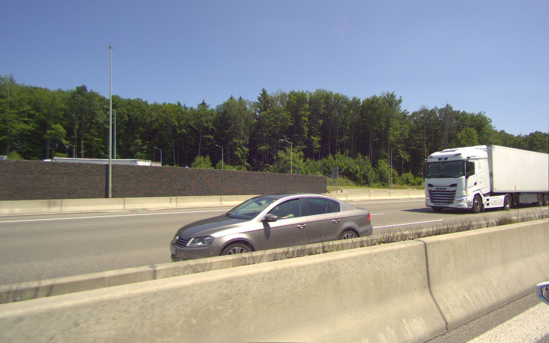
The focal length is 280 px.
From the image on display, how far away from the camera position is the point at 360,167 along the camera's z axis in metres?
66.2

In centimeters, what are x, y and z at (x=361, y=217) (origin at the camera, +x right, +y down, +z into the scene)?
(198, 98, 655)

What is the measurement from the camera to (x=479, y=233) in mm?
3594

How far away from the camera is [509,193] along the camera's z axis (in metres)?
19.2

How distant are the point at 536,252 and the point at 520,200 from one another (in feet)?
69.4

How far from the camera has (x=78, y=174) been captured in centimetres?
2151

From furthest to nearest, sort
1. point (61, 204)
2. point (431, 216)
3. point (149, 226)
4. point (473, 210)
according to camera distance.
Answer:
point (61, 204) > point (473, 210) > point (431, 216) > point (149, 226)

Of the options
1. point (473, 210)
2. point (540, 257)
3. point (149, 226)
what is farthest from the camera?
point (473, 210)

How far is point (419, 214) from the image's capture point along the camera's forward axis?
575 inches

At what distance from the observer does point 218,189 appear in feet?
91.3

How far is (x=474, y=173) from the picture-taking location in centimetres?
1689

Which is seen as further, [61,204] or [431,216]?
[61,204]

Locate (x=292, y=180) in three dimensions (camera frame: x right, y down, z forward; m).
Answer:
(1.92, 0.84, 34.55)

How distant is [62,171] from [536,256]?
26.2m

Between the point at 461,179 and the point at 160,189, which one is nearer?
the point at 461,179

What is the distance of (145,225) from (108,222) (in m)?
2.16

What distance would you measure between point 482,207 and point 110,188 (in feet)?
86.9

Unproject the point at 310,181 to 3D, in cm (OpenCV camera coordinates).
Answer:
(445, 98, 3651)

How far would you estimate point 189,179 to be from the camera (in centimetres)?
2601

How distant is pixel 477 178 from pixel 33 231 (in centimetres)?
2202

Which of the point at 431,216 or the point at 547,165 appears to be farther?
the point at 547,165

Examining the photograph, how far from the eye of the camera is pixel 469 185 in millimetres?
16840

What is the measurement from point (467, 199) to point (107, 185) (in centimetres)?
2538
